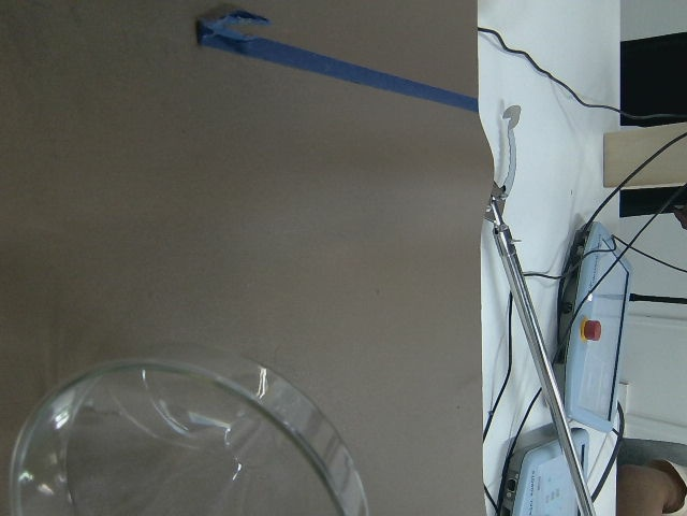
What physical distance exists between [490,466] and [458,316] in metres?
0.334

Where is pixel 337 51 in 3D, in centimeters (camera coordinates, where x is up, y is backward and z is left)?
(11.0, -26.3, 0.3)

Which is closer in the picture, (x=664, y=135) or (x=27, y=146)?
(x=27, y=146)

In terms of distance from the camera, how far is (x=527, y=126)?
2.004 ft

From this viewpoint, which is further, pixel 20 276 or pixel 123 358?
pixel 123 358

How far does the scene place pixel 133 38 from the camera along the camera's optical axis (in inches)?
7.33

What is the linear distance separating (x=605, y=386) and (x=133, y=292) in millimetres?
796

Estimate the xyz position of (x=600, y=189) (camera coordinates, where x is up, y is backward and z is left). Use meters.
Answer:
(0.114, -0.808, -0.417)

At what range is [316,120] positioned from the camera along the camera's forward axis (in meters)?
0.253

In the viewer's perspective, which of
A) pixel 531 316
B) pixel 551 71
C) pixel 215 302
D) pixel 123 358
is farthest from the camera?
pixel 551 71

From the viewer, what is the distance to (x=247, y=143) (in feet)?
0.733

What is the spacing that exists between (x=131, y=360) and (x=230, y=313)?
45 millimetres

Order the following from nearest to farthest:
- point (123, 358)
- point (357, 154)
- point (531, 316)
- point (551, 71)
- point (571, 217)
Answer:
point (123, 358) < point (357, 154) < point (531, 316) < point (551, 71) < point (571, 217)

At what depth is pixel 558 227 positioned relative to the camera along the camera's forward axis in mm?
695

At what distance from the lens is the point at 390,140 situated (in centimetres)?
29.4

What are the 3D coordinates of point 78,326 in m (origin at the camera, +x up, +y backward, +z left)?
(-0.023, -0.175, 0.093)

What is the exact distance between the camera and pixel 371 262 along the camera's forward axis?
286 mm

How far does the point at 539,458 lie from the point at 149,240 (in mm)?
601

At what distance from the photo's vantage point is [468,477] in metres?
0.366

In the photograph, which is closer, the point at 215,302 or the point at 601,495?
the point at 215,302

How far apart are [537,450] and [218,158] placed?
590 mm

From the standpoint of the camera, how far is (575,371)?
0.692 m

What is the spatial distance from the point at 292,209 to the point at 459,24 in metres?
0.203
